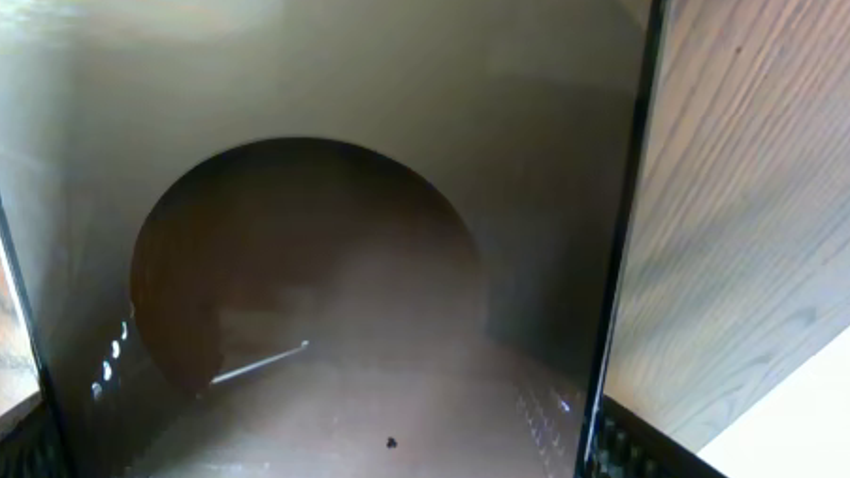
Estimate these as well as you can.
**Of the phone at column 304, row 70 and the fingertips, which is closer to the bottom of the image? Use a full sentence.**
The fingertips are nearer the bottom of the image than the phone at column 304, row 70.

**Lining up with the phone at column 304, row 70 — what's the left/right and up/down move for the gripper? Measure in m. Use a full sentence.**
Relative to where the gripper currently aims, the phone at column 304, row 70 lies 0.003 m left and 0.057 m up.

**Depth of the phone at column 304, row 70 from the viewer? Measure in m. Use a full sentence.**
The distance from the camera to the phone at column 304, row 70 is 0.068 m.

